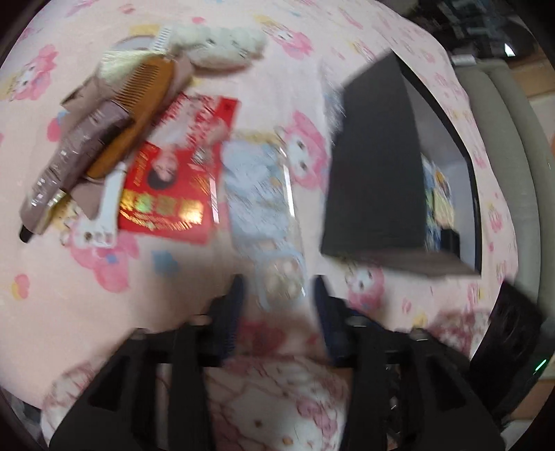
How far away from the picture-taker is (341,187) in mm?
209

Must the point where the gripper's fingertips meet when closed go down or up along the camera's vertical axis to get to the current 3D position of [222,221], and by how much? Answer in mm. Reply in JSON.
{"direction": "up", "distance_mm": 37}

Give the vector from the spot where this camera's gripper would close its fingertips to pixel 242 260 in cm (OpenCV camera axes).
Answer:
(-2.8, -0.6, 4.1)

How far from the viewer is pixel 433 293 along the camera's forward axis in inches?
12.62

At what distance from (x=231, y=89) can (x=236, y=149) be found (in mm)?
69

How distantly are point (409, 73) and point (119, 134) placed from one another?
338mm

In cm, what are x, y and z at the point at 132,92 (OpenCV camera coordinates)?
(-12.4, -11.5, 12.6)

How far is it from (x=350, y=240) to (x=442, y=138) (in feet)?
1.03

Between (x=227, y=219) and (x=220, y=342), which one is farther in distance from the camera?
(x=227, y=219)

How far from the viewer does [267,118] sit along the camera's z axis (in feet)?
0.63

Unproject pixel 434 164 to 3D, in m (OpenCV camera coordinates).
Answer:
(0.289, -0.111, 0.301)

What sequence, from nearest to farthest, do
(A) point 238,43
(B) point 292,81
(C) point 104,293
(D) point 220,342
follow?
(D) point 220,342
(C) point 104,293
(A) point 238,43
(B) point 292,81

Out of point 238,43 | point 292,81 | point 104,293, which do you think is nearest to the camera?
point 104,293

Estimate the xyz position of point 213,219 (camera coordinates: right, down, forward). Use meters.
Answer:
(-0.049, -0.005, 0.164)

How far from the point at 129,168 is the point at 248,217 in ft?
0.36

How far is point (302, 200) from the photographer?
0.20 m

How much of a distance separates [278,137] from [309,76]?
119 millimetres

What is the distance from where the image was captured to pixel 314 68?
233mm

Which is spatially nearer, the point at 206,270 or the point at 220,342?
the point at 220,342

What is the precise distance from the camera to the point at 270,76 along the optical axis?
0.20 metres

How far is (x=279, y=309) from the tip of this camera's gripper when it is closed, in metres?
0.07

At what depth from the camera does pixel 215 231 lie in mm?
164

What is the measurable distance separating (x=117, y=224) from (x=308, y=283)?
176 mm

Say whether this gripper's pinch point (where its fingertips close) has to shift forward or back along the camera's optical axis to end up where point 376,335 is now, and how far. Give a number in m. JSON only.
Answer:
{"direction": "back", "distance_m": 0.063}

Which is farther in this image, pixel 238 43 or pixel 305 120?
pixel 305 120

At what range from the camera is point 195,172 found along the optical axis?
0.526 feet

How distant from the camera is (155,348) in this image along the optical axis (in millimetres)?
62
